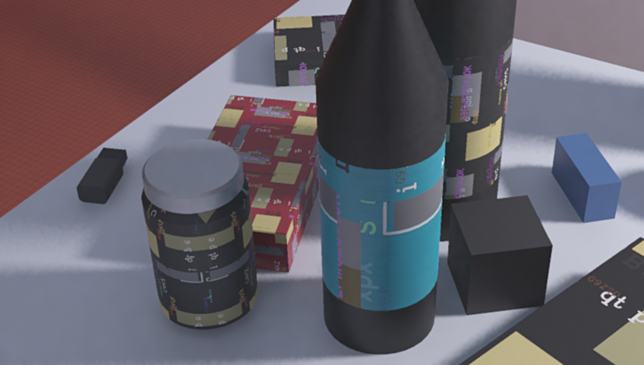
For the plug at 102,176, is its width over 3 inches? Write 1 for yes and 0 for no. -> 0
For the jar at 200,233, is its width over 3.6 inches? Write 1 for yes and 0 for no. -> 0
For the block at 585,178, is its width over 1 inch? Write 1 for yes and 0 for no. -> 1
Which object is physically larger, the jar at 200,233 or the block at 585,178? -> jar
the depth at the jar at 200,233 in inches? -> 24.4
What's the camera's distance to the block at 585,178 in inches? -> 29.2
